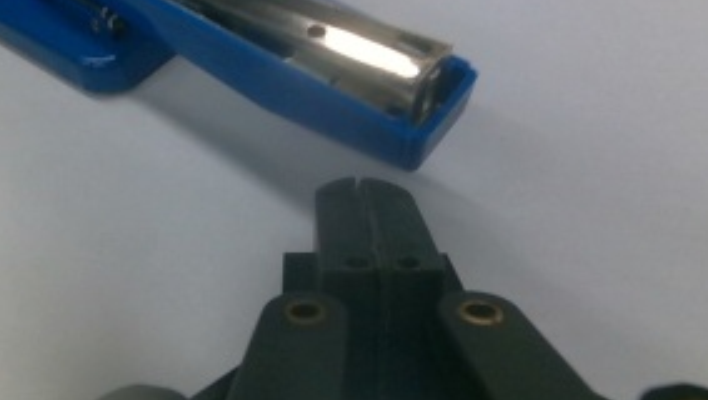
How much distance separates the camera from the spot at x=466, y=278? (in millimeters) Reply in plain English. The spot at x=466, y=278 sits about 124 millimetres away.
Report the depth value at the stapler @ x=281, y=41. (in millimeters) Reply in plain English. Somewhere near 110 millimetres.
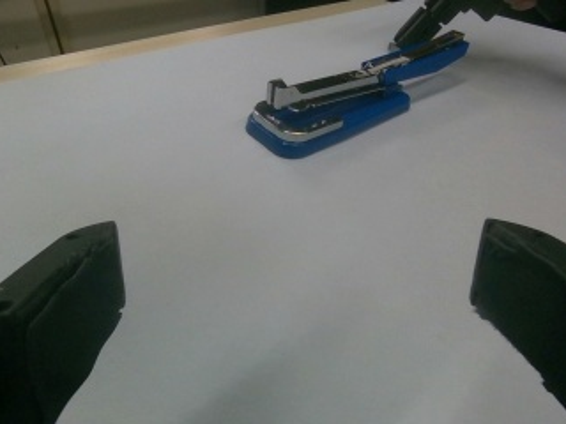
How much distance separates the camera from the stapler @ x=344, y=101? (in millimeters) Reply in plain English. The stapler @ x=344, y=101 sits about 285 millimetres away.
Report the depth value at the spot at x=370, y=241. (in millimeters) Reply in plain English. Somewhere near 207 millimetres.
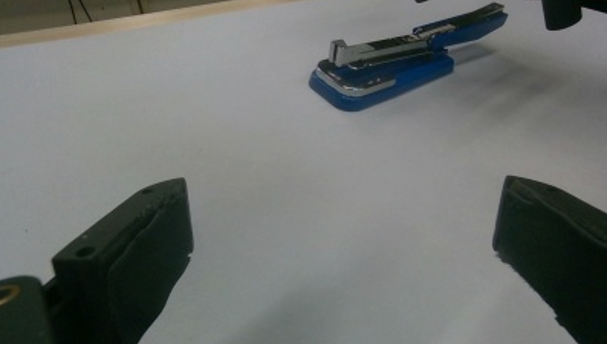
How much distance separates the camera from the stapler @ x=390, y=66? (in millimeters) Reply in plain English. The stapler @ x=390, y=66 sits about 268 millimetres away.
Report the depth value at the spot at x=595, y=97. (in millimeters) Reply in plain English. Somewhere near 286 millimetres.
